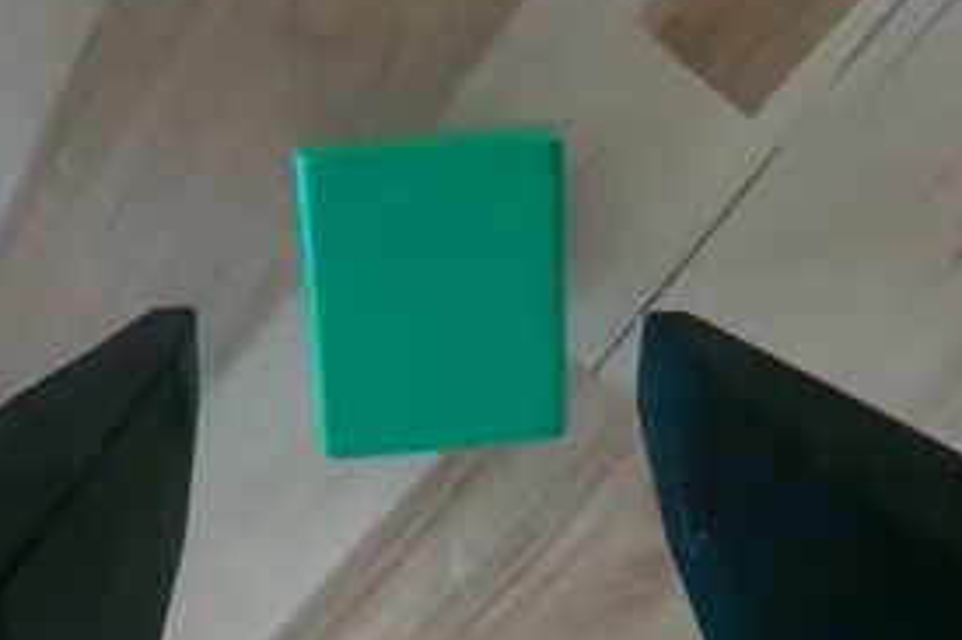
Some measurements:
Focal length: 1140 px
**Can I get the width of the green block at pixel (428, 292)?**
Roughly 3.0 centimetres

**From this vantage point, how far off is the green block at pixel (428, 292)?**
Roughly 13.1 centimetres

